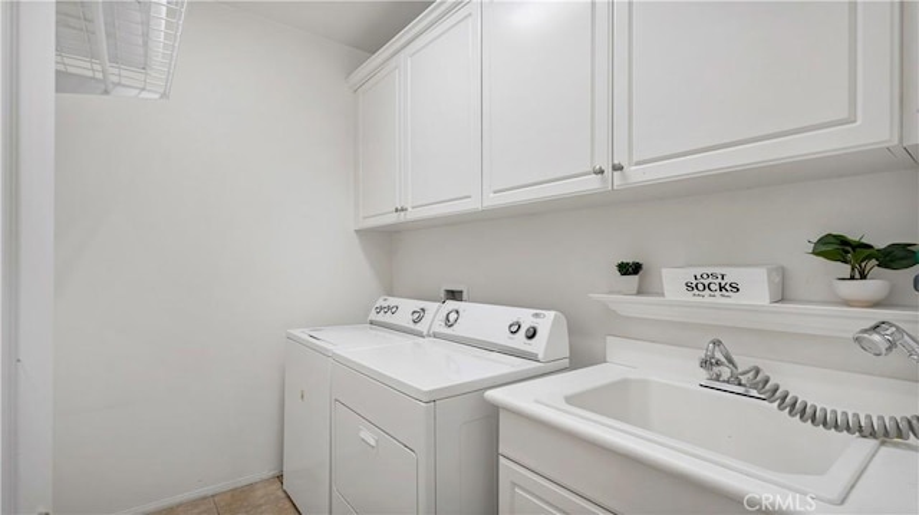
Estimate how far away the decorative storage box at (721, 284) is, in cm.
114.4
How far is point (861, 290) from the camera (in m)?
0.953
